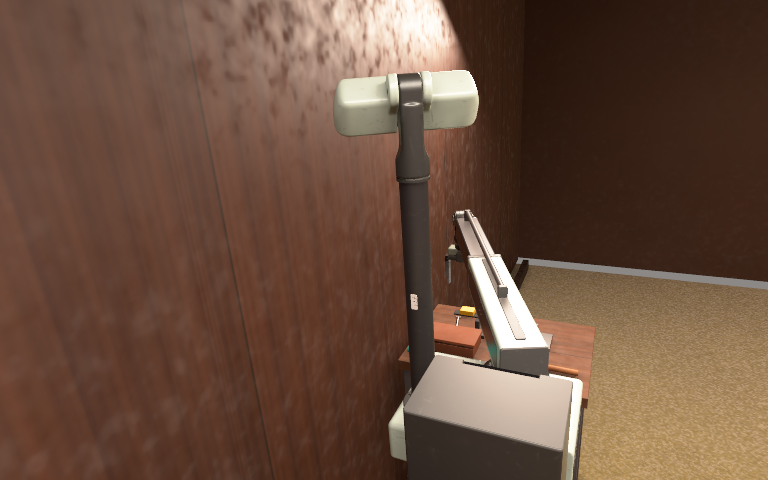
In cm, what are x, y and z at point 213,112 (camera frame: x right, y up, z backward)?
(-34.9, 26.1, -98.9)

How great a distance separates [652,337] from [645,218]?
49.12 inches

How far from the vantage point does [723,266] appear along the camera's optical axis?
3961mm

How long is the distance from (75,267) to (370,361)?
1186 mm

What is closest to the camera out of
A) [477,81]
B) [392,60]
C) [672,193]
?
[392,60]

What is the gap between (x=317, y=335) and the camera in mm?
1431

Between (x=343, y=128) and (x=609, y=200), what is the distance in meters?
3.88

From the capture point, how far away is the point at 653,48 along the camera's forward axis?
11.998ft

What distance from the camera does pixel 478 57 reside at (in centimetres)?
276.0

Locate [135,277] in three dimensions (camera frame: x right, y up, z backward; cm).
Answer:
(-44.0, -6.6, -85.7)

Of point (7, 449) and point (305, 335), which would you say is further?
point (305, 335)

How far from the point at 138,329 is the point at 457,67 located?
203.1 cm

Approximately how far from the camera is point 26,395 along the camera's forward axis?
70.8 centimetres

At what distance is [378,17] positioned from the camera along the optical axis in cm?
160.9

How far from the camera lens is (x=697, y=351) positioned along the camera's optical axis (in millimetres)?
3072

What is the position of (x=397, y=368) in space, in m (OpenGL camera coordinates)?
(0.057, -0.541, -2.035)

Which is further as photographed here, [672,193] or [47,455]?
[672,193]

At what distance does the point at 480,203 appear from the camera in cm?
309.7

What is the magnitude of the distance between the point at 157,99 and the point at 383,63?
0.97 meters

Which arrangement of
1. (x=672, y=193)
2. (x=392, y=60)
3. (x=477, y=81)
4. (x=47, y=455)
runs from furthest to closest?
1. (x=672, y=193)
2. (x=477, y=81)
3. (x=392, y=60)
4. (x=47, y=455)

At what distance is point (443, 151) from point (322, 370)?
1286 mm

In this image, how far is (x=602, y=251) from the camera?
4.33 m

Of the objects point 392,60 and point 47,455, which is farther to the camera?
point 392,60
